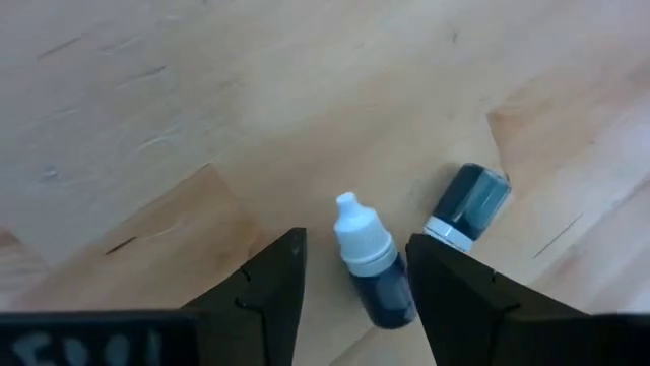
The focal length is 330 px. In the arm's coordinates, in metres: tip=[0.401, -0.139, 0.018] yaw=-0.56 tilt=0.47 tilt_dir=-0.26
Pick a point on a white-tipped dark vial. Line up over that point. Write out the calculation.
White-tipped dark vial: at (371, 269)
Spot straight below the gripper: (358, 244)
Offset right in the image ≈ -0.002 m
Offset up in the image ≈ -0.005 m
Image right, in the arm's axes = (cos(yaw), sin(yaw)) = (cos(-0.56), sin(-0.56)) = (0.847, -0.531)
Image up, in the arm's axes = (-sin(yaw), cos(yaw)) = (0.531, 0.847)
Move = offset right · image right + offset up · image up = -0.002 · (0.847, -0.531) + (-0.005) · (0.531, 0.847) = (-0.004, -0.003) m
New position = tip + move = (0.401, -0.139) + (-0.004, -0.003) = (0.397, -0.142) m
Distance to move = √((-0.004)² + (-0.003)²) = 0.005 m
Lined up before the move (within 0.02 m)? 0.005 < 0.02, so yes
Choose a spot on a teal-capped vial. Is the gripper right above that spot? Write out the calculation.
Teal-capped vial: at (467, 203)
Spot straight below the gripper: (358, 244)
Offset right in the image ≈ 0.038 m
Offset up in the image ≈ 0.012 m
Image right, in the arm's axes = (cos(yaw), sin(yaw)) = (cos(-0.56), sin(-0.56)) = (0.847, -0.531)
Image up, in the arm's axes = (-sin(yaw), cos(yaw)) = (0.531, 0.847)
Move = offset right · image right + offset up · image up = 0.038 · (0.847, -0.531) + 0.012 · (0.531, 0.847) = (0.039, -0.010) m
New position = tip + move = (0.401, -0.139) + (0.039, -0.010) = (0.440, -0.149) m
Distance to move = √(0.039² + (-0.010)²) = 0.040 m
Lined up (within 0.02 m)? 0.040 ≥ 0.02, so no
